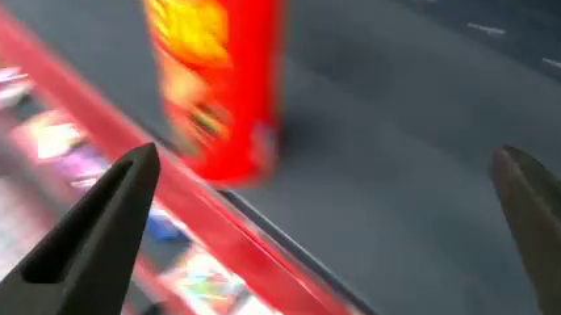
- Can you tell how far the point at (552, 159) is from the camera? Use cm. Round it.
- The camera is 33cm from the point at (552, 159).
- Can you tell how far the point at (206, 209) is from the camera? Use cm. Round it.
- The camera is 28cm from the point at (206, 209).
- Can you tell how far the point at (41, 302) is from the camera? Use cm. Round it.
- The camera is 7cm from the point at (41, 302).
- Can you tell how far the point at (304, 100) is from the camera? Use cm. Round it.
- The camera is 35cm from the point at (304, 100).
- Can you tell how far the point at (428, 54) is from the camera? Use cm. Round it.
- The camera is 40cm from the point at (428, 54).
